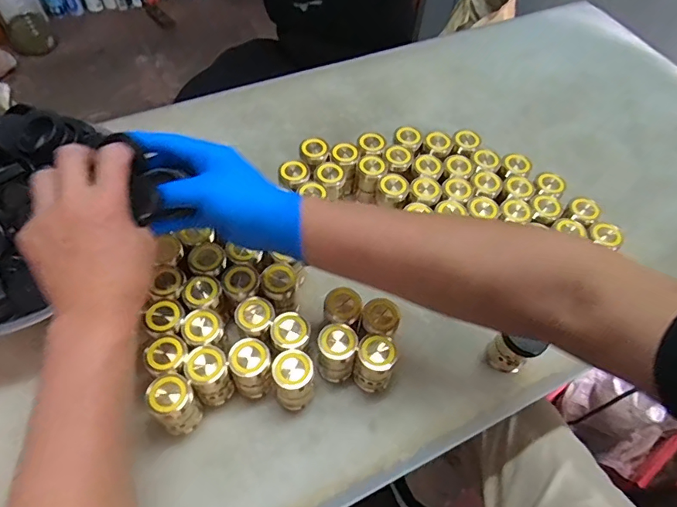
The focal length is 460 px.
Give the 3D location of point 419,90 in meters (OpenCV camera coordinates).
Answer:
(0.130, -0.261, 0.741)

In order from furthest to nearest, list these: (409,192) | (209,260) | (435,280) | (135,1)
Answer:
(135,1) → (409,192) → (209,260) → (435,280)

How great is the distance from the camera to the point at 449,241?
35.3cm

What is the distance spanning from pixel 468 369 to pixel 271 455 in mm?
225

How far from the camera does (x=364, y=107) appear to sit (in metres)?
0.719

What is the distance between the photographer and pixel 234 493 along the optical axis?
42.3 cm

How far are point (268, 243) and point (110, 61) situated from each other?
1.750 metres

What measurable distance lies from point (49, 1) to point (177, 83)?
787mm

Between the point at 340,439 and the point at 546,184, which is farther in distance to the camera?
the point at 546,184

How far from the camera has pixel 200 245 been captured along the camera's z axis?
49.3 centimetres

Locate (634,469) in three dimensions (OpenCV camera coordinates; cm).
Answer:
(64.2, 46.9, 100.8)

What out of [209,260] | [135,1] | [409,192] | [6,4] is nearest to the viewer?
[209,260]

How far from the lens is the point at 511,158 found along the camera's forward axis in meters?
0.585

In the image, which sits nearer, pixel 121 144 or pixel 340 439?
pixel 121 144

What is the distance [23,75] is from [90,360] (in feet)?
7.067

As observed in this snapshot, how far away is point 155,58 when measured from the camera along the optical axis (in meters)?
1.954

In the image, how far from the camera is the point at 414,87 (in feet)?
2.431

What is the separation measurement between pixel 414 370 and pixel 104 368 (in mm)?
304

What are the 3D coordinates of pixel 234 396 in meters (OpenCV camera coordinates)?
(-0.107, 0.147, 0.478)

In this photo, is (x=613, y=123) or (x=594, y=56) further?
(x=594, y=56)

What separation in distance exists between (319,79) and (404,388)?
51.2cm

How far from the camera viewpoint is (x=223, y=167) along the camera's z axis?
0.403m

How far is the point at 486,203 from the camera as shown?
1.783ft
